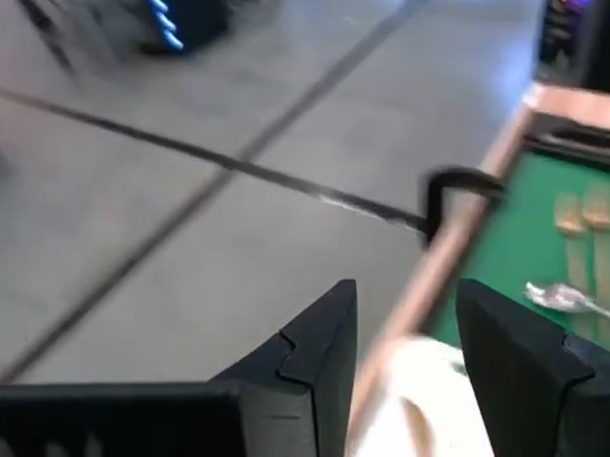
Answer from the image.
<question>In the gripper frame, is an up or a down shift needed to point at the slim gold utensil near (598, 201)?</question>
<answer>down</answer>
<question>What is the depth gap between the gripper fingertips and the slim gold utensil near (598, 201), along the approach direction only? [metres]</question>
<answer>about 0.364 m</answer>
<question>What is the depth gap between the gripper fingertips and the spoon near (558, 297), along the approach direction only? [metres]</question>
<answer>about 0.257 m</answer>
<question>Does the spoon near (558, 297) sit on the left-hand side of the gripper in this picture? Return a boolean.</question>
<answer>false</answer>
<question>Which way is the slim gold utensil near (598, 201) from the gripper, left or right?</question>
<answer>right</answer>
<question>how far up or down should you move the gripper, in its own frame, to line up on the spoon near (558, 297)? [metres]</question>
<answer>0.146 m down</answer>
